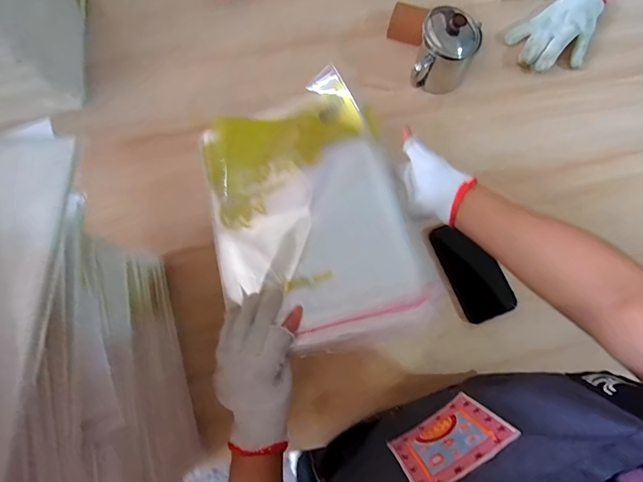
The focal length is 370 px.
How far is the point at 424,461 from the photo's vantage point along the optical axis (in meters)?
0.27

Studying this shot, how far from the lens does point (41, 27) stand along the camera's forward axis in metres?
0.56

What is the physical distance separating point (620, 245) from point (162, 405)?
71.8cm

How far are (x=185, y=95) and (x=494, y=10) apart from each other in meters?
0.57

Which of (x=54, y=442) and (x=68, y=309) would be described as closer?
(x=54, y=442)

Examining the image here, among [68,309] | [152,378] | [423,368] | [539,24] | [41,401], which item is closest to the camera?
[41,401]

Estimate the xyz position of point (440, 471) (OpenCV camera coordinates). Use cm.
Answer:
(8.2, 15.9, 25.7)

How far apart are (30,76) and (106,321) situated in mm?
430

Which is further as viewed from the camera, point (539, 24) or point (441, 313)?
point (539, 24)

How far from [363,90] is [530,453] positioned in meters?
0.56

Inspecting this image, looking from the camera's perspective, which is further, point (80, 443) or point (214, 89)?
point (214, 89)

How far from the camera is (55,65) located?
1.915 feet

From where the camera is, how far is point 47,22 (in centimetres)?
56.8

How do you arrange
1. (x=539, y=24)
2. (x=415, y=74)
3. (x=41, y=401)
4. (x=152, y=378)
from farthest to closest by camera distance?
(x=539, y=24)
(x=415, y=74)
(x=152, y=378)
(x=41, y=401)

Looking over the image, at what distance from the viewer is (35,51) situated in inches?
21.51

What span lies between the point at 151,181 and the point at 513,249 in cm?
54.2

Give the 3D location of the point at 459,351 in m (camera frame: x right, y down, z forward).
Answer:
(0.197, 0.158, 0.531)

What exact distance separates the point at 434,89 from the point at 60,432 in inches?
25.89

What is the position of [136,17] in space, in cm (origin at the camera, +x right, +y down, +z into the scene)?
(-32.7, -39.6, 65.7)

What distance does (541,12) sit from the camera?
0.67 meters

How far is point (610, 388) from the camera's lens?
261 millimetres

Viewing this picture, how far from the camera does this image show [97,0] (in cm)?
67.9

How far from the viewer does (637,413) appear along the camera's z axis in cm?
22.8
